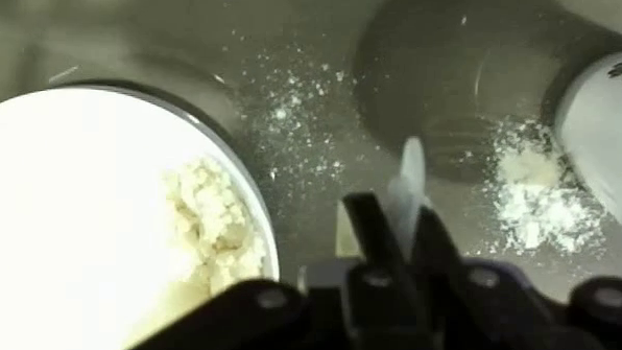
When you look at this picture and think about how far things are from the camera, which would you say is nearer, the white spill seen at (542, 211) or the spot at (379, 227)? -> The spot at (379, 227)
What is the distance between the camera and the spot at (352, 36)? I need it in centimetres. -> 36.4 centimetres
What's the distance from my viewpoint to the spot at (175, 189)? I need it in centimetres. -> 33.0 centimetres
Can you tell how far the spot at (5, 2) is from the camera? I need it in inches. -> 14.0 inches
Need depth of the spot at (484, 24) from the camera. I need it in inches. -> 14.4 inches
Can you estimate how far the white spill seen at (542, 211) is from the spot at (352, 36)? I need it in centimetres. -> 12.9 centimetres
